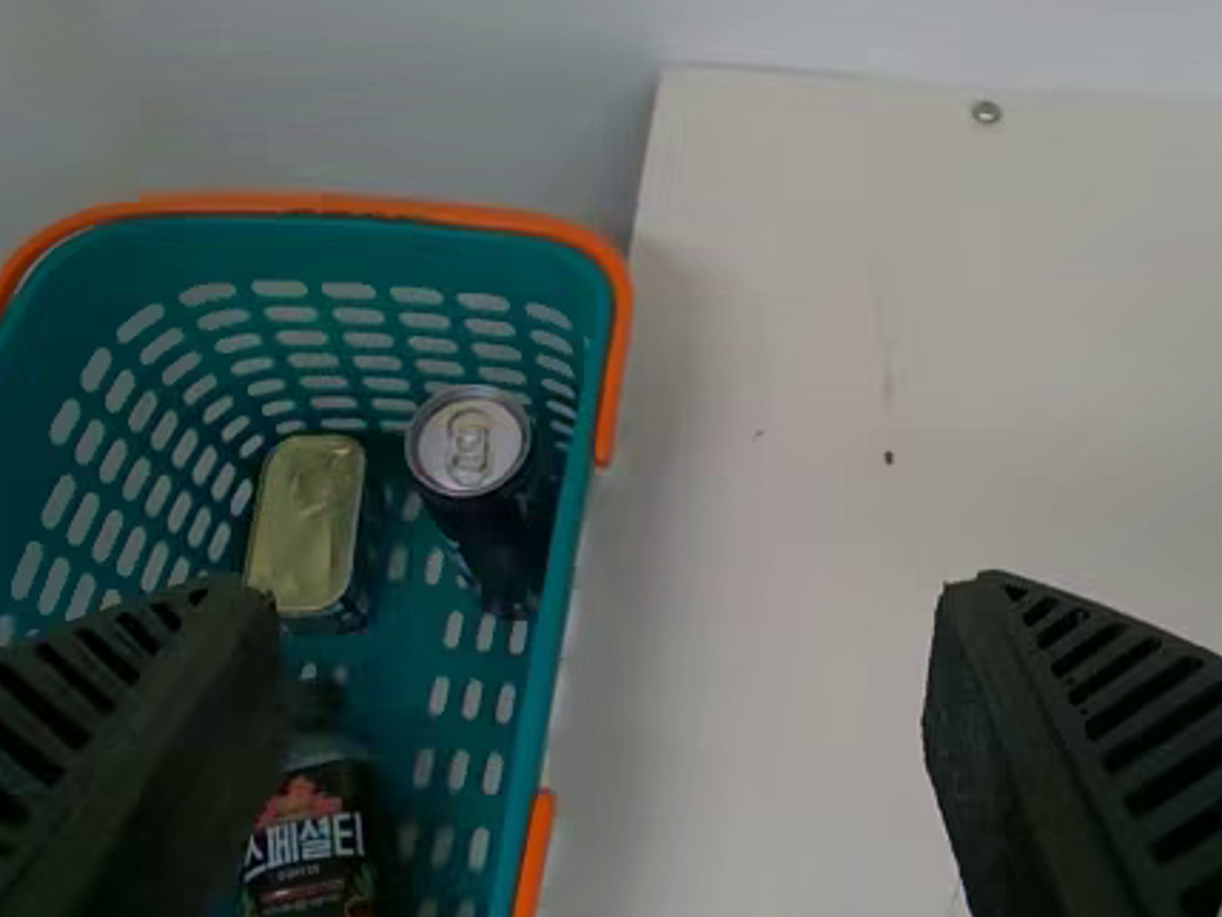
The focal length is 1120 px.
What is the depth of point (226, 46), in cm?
60.2
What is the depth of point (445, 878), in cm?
54.5
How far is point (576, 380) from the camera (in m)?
0.551
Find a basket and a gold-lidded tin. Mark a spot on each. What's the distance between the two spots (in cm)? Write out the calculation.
Basket: pixel (169, 334), depth ≈ 54.0 cm
Gold-lidded tin: pixel (309, 556), depth ≈ 56.8 cm
Difference across the image ≈ 12.5 cm
Depth difference = 56.8 - 54.0 = 2.8 cm
Straight-line distance = √(difference across the image² + depth difference²) = √(12.5² + 2.8²) = 12.8 cm
